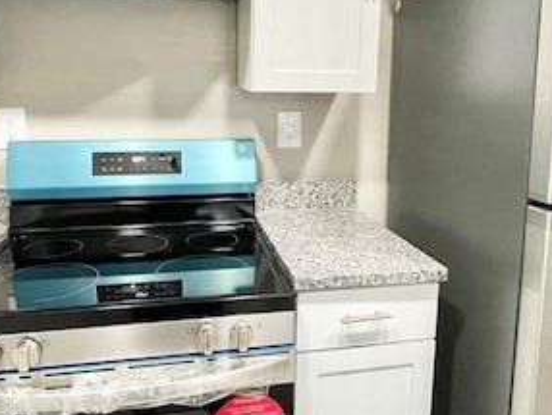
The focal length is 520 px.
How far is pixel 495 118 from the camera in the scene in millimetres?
1270

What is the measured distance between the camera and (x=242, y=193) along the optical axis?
67.9 inches

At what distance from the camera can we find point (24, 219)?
63.3 inches

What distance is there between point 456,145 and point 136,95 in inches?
40.8

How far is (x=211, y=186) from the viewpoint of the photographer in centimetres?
168

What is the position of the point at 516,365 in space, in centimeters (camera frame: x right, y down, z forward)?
(58, 37, 129)

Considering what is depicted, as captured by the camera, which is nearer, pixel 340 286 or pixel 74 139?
pixel 340 286

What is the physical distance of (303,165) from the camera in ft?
6.20

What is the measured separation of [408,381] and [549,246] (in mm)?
509

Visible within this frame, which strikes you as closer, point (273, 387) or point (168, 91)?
point (273, 387)

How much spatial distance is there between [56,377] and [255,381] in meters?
0.43

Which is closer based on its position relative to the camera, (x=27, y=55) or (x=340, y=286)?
(x=340, y=286)

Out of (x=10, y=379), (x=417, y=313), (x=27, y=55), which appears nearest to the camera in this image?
(x=10, y=379)

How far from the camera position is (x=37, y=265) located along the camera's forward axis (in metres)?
1.42

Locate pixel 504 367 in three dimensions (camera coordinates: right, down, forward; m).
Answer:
(0.57, 0.39, 1.33)

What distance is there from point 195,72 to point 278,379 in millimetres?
1014

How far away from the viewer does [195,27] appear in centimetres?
169

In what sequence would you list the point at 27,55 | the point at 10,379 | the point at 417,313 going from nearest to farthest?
the point at 10,379
the point at 417,313
the point at 27,55

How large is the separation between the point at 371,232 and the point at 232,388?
2.08 ft

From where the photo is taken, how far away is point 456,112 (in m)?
1.44

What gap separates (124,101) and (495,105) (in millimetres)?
1149

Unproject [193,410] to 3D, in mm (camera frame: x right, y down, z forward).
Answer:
(-187, 453, 1252)

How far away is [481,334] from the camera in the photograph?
142 centimetres
